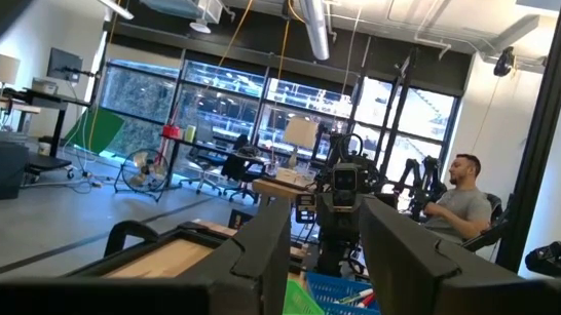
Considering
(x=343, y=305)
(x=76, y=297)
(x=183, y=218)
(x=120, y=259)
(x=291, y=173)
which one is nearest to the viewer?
(x=76, y=297)

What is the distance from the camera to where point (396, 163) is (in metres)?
4.46

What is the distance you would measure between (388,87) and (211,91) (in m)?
2.54

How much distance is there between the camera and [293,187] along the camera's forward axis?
2.16 metres

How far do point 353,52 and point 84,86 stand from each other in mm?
3474

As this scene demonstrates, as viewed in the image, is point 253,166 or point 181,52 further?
point 181,52

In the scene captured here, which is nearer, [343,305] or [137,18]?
[343,305]

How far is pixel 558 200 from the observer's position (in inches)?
130.36

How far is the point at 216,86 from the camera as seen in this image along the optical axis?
16.119ft

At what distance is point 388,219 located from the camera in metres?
0.09

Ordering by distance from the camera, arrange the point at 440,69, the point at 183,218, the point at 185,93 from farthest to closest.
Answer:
the point at 185,93, the point at 440,69, the point at 183,218

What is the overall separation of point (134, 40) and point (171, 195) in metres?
2.50

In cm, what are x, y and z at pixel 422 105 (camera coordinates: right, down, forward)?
(194.8, -71.8, 445.0)

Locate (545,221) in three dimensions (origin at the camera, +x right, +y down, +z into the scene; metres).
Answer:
(2.858, 0.689, 3.426)

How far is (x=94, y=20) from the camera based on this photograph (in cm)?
466.6

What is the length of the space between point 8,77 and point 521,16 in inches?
198.75

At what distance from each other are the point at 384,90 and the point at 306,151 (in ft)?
7.92

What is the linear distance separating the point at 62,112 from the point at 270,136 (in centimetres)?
255.9

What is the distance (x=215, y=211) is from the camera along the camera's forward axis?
415.7cm

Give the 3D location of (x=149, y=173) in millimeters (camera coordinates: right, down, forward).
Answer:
(-1677, 210, 4355)

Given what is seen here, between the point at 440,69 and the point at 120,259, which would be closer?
the point at 120,259

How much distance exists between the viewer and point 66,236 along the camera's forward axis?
2601 millimetres

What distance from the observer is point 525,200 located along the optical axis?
0.66 m
